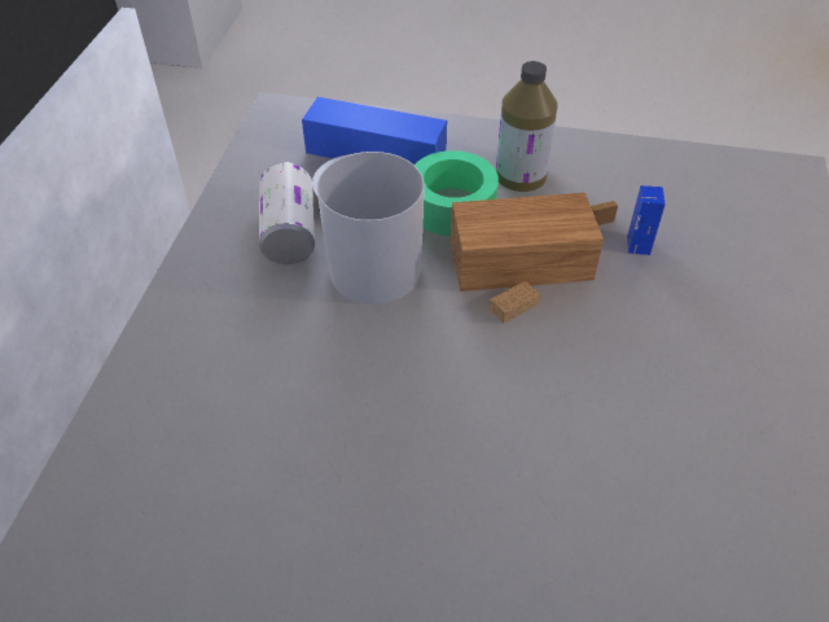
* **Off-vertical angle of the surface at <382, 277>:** 2 deg
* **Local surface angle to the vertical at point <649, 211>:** 0 deg
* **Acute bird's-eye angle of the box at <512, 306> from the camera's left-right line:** 34 deg
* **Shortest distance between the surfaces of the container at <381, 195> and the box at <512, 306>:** 92 mm
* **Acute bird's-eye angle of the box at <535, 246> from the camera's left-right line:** 6 deg
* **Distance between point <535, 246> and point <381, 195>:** 194 mm
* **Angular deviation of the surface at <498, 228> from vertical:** 90 deg
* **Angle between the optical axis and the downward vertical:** 42 deg
